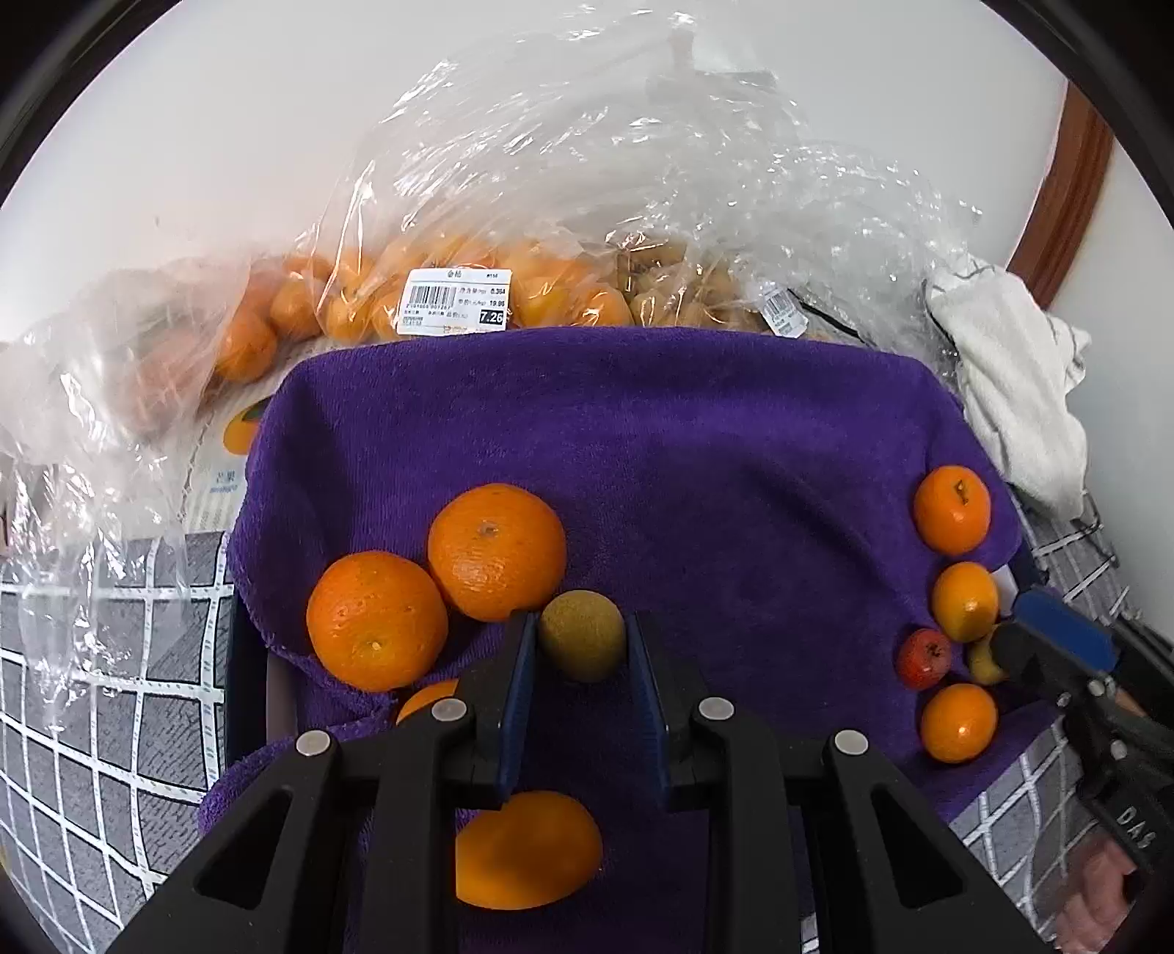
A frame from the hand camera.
Q: Sorting detections by x ascending, would the small red fruit @ (x=923, y=660) come before or after an object sitting exactly at the image centre? Format: JSON
A: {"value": "after"}
Q: Suppose the yellow fruit @ (x=580, y=627) stays put and the small red fruit @ (x=923, y=660) is blown away from it. Would the small red fruit @ (x=923, y=660) drift to the right in the photo? Format: JSON
A: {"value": "yes"}
